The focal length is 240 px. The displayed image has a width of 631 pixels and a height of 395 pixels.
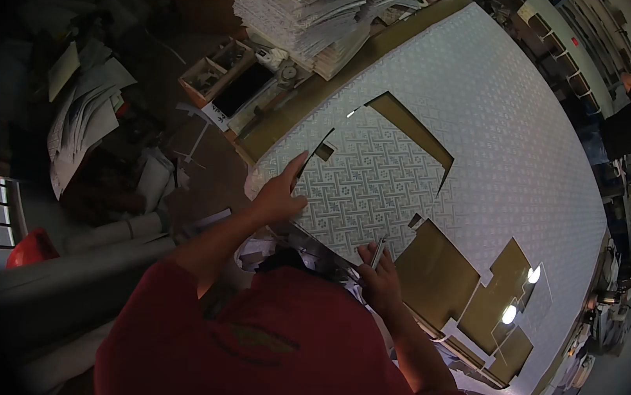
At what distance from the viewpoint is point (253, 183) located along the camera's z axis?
522 millimetres

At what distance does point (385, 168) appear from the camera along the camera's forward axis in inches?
20.30

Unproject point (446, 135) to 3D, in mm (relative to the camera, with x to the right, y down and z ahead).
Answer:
(339, -159, 540)

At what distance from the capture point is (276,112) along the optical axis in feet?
1.78

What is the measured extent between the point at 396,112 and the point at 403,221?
0.27m

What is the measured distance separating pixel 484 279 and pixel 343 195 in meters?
0.46

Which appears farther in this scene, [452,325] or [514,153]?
[514,153]

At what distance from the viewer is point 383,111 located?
1.753 ft

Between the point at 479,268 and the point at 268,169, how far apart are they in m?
0.59

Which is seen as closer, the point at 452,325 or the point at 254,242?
the point at 452,325

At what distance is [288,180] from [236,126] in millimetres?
218

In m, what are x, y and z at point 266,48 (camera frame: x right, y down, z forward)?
(-0.139, -0.394, 0.545)

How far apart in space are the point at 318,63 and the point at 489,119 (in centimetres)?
53.5

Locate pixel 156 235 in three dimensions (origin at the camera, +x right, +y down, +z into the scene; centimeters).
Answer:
(-98.5, 24.3, 123.2)

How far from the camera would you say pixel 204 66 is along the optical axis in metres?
0.54

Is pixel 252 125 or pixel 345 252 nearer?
pixel 345 252

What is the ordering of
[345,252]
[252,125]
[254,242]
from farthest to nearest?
[254,242], [252,125], [345,252]

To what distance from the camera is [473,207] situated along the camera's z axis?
0.53m

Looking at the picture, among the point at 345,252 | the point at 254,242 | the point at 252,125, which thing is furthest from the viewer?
the point at 254,242

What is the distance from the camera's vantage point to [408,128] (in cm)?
53.4

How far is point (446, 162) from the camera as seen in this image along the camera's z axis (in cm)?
53.4

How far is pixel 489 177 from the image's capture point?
0.54m

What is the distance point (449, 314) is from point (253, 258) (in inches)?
42.48
